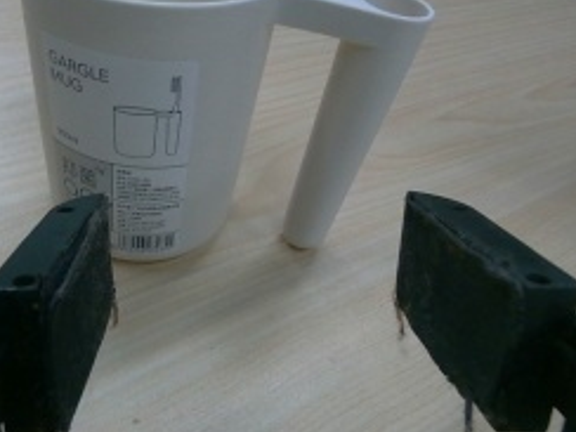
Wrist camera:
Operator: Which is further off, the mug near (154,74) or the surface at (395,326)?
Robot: the surface at (395,326)
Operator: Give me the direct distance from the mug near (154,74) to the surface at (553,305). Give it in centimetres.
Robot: 9.8 centimetres
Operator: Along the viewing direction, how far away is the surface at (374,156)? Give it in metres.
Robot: 0.265 metres
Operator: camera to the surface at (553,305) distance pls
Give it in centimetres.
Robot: 7.3 centimetres
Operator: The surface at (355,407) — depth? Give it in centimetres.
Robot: 16.1 centimetres
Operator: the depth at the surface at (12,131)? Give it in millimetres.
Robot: 217 millimetres
